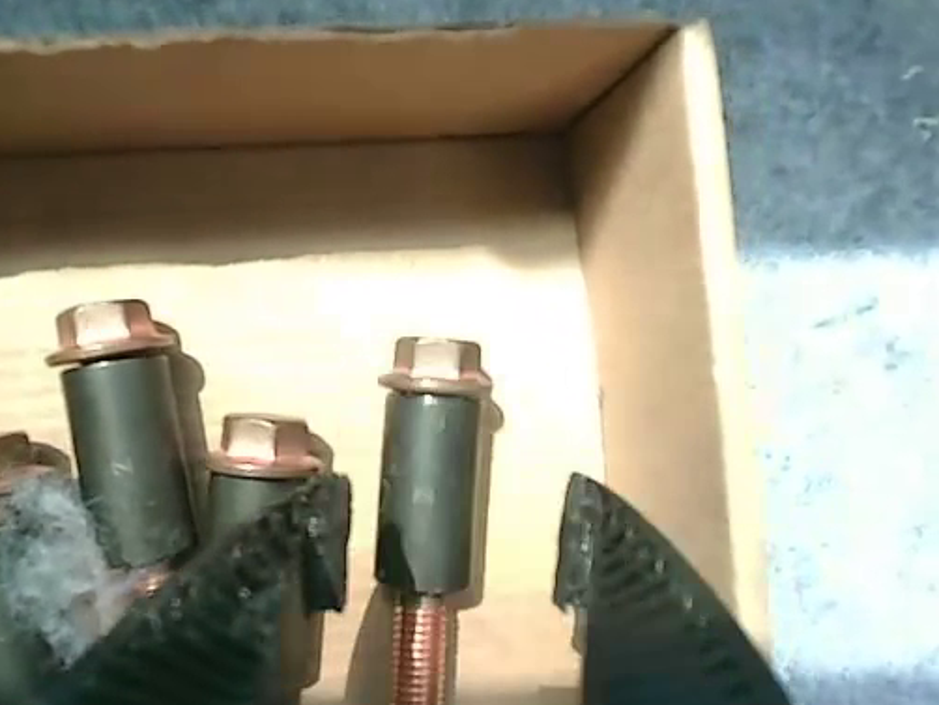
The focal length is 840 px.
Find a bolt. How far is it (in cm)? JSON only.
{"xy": [440, 382], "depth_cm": 14.5}
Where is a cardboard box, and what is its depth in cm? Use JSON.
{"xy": [311, 199], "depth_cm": 16.6}
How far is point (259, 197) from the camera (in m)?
0.17
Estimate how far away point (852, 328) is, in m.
0.18
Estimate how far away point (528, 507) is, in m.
0.17
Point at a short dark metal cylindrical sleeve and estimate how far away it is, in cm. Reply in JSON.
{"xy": [431, 429], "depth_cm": 14.5}
